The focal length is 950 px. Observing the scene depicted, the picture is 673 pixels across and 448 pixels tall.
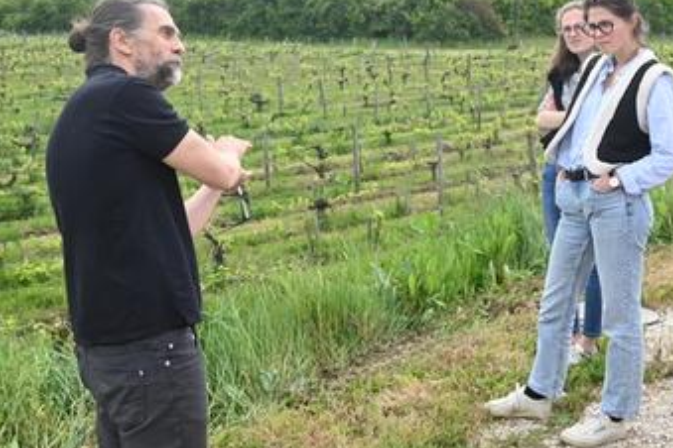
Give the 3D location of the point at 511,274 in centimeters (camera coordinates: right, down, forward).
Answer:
(125, 36, 674)

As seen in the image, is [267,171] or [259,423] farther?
[267,171]

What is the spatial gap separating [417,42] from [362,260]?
1821 inches

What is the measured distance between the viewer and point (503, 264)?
22.5ft

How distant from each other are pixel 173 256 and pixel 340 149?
43.7ft

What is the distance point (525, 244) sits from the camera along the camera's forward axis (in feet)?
23.4

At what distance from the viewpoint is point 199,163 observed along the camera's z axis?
99.2 inches

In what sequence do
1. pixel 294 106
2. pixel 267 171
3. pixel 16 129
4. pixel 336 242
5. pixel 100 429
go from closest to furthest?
pixel 100 429, pixel 336 242, pixel 267 171, pixel 16 129, pixel 294 106

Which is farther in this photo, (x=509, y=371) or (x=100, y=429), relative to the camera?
(x=509, y=371)

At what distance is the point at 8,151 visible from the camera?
631 inches

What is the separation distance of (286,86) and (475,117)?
879 cm

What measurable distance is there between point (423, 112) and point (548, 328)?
16.2m

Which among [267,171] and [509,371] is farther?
[267,171]

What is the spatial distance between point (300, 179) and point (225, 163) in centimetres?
1117

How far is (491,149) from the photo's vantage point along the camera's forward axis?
15697 mm

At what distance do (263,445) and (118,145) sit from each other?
6.91 feet

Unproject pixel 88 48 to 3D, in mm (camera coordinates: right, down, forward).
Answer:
(-672, -482, 2628)

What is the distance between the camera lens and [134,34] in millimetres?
2587

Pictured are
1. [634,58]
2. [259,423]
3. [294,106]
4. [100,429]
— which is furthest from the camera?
[294,106]

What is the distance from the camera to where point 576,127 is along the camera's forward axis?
4.05m

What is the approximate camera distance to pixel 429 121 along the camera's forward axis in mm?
18506

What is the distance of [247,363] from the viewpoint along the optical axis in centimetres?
511

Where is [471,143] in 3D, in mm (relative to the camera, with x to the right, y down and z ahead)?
(2270, -1351, 15771)
